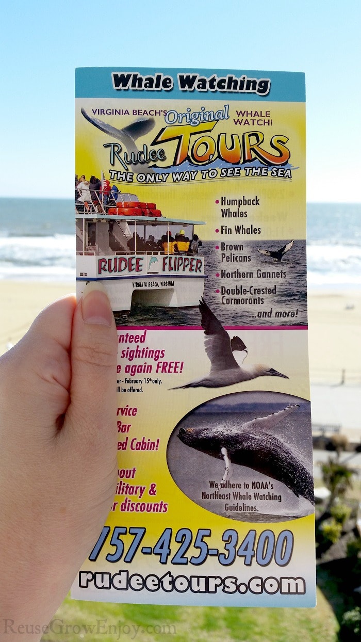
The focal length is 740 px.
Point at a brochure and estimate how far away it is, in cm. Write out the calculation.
Location: (202, 333)
Edge pixels: (187, 71), (214, 603)
Apparent size = sqrt((214 - 187)**2 + (603 - 71)**2) = 533 px
True size ~ 22.8 cm
Distance = focal length * true size / apparent size = 740 * 22.8 / 533 = 31.7 cm
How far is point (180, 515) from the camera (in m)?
0.321
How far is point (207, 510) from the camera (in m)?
0.321
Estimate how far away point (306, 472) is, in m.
0.322
